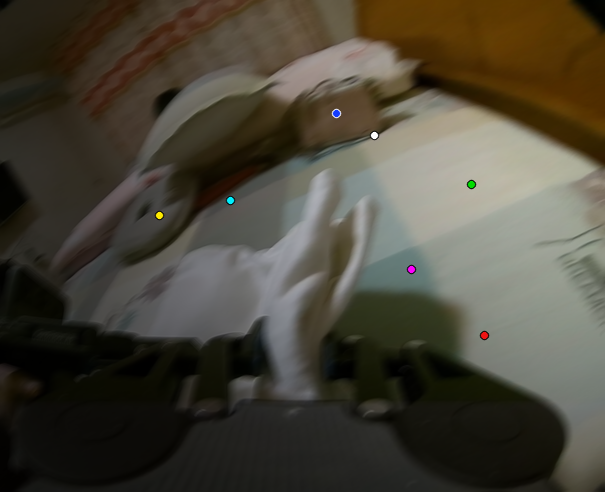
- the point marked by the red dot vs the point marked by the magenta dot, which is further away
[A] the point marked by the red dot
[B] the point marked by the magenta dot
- B
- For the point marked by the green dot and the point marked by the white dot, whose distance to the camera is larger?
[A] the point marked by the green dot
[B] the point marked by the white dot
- B
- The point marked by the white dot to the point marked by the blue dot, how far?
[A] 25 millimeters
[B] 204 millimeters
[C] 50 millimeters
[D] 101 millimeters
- D
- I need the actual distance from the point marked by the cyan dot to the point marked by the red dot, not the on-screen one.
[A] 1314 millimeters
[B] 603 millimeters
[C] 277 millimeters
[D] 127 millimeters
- B
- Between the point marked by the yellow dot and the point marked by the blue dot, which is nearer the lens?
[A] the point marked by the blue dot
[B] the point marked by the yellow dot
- A
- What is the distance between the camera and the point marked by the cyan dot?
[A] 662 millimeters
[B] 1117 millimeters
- A
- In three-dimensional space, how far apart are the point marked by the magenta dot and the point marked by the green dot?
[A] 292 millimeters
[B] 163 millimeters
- B
